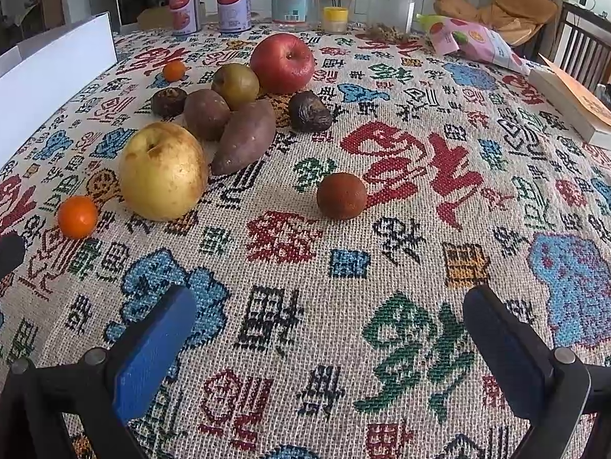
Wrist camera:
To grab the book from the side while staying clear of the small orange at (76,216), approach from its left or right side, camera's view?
right
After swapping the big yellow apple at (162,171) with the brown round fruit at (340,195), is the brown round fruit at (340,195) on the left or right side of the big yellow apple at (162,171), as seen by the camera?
left
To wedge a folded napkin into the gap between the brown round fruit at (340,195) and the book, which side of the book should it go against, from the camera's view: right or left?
left
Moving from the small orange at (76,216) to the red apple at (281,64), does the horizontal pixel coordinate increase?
yes
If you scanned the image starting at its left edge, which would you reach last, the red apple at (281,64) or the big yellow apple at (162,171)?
the red apple
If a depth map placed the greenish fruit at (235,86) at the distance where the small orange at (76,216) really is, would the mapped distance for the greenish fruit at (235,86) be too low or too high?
too low
